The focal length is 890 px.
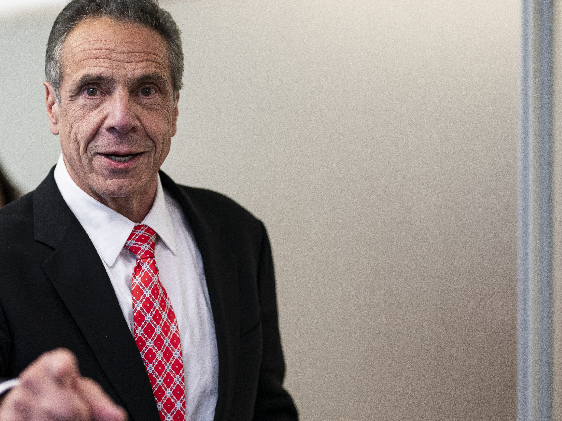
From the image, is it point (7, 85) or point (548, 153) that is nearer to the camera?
point (548, 153)

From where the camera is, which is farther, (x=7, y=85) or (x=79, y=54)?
(x=7, y=85)

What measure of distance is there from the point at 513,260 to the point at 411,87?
54 cm

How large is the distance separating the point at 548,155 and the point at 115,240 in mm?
1248

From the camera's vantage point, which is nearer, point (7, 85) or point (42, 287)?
point (42, 287)

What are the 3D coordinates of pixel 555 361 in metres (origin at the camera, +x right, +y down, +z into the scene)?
(0.70, 0.39, 2.33)

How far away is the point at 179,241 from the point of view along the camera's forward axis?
1763mm

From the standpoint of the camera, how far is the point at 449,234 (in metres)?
2.43

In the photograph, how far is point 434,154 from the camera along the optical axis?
8.03 feet

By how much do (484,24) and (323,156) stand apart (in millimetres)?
572

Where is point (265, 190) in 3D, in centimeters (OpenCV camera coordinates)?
(-5, -6, 269)

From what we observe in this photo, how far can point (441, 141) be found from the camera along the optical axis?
244 cm

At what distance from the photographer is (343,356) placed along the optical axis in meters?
2.58

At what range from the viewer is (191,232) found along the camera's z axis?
180cm

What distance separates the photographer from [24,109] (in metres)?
3.56

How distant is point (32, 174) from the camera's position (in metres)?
3.50

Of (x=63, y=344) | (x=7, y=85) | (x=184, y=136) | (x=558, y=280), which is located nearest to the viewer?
(x=63, y=344)

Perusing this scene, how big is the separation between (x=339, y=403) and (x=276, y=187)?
66 centimetres

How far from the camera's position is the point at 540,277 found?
234cm

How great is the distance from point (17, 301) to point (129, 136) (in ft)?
1.12

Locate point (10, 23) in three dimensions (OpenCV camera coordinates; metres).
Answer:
(-1.12, -0.78, 3.65)

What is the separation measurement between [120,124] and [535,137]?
1.25 m

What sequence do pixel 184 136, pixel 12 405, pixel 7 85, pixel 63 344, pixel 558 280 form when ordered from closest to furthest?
pixel 12 405
pixel 63 344
pixel 558 280
pixel 184 136
pixel 7 85
